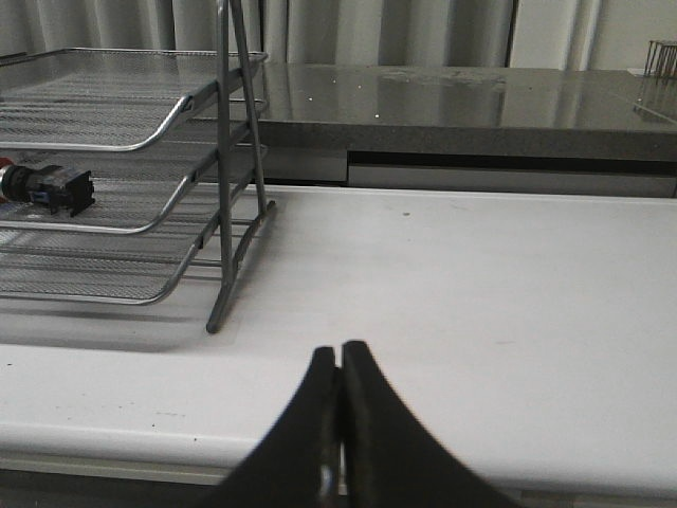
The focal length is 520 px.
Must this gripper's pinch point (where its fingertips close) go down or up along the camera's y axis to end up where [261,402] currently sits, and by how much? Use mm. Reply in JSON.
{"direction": "down", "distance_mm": 81}

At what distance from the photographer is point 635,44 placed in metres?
1.435

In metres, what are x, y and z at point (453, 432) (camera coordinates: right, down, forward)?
(0.078, 0.126, 0.347)

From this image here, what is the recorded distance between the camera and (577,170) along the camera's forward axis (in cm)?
72.3

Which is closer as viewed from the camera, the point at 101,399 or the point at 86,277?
the point at 101,399

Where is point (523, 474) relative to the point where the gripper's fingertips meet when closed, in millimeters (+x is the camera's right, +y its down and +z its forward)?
(113, 111, 207)

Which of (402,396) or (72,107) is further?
(72,107)

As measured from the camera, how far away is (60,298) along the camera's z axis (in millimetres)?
403

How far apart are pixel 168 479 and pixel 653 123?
73.8 cm

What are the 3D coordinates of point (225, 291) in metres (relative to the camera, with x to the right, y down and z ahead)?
(-0.099, 0.045, 0.470)

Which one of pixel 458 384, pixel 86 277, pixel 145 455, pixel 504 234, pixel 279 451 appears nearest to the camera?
pixel 279 451

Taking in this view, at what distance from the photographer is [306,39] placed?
1423 millimetres

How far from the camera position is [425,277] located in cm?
52.6

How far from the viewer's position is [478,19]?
143.4cm

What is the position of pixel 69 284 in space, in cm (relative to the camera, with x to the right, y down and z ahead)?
(-24.8, 4.0, 49.0)

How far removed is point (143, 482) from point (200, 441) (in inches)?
1.98

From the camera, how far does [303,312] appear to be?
0.467 metres

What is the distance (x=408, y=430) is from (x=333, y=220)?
570 millimetres

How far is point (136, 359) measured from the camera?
1.335 ft

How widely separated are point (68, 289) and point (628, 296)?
52.2 centimetres

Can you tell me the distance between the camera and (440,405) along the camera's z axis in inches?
14.47

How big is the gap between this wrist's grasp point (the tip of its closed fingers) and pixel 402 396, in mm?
275

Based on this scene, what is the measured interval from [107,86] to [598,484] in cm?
60.6

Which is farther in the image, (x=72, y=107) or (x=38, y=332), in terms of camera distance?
(x=72, y=107)

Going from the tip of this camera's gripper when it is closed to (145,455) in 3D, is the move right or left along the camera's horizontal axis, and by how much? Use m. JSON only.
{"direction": "left", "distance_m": 0.125}

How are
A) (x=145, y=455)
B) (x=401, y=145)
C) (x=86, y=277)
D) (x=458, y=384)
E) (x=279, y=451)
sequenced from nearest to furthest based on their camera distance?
(x=279, y=451) < (x=145, y=455) < (x=458, y=384) < (x=86, y=277) < (x=401, y=145)

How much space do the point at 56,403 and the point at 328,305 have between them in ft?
0.739
